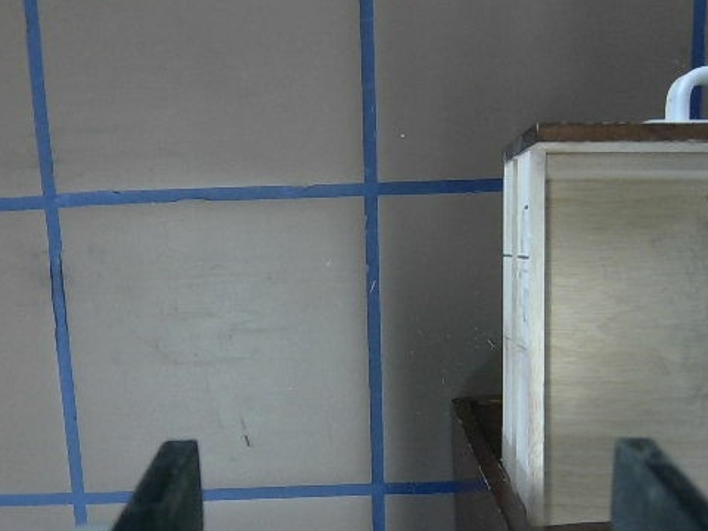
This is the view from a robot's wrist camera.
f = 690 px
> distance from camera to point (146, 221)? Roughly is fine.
Somewhere near 0.52 meters.
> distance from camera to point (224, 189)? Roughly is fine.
Somewhere near 0.51 meters.
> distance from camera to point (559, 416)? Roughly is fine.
Somewhere near 0.40 meters.
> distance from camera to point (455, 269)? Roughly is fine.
Somewhere near 0.52 meters.
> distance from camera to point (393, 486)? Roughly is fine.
Somewhere near 0.54 meters.
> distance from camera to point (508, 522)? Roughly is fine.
Somewhere near 0.34 meters.
